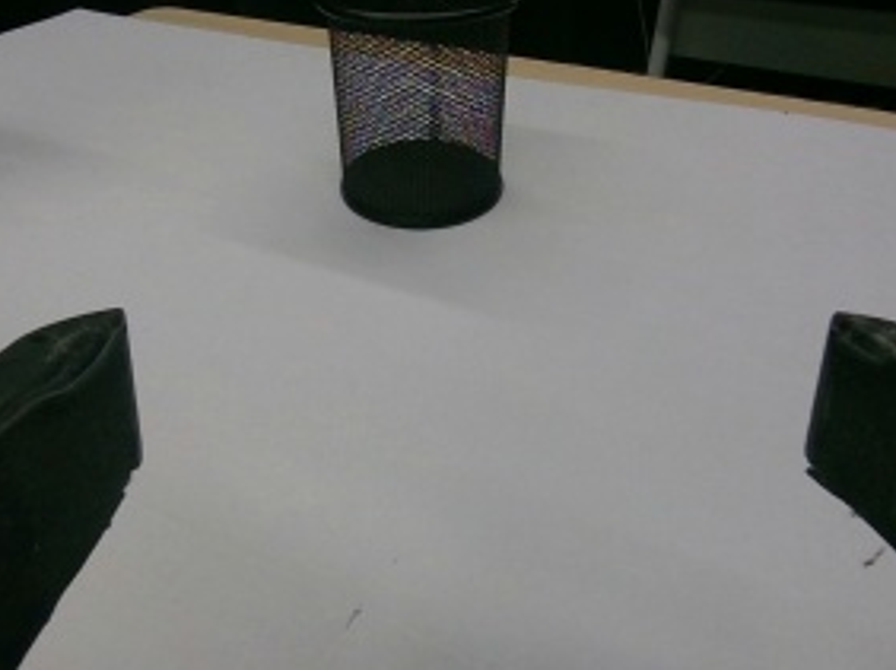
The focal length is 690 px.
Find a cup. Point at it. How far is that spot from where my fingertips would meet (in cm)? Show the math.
Where the fingertips would meet: at (463, 328), depth ≈ 11.2 cm
Cup: at (417, 17), depth ≈ 26.9 cm
Forward = object depth − fingertip depth = 26.9 − 11.2 = 15.7 cm
Right of the fingertips ≈ -0.5 cm
Down from the fingertips ≈ -11.2 cm
Total distance = √(forward² + right² + down²) = √(15.7² + (-0.5)² + (-11.2)²) = 19.3 cm
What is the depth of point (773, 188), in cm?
35.1
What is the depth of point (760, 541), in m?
0.194
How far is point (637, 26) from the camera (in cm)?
178.6
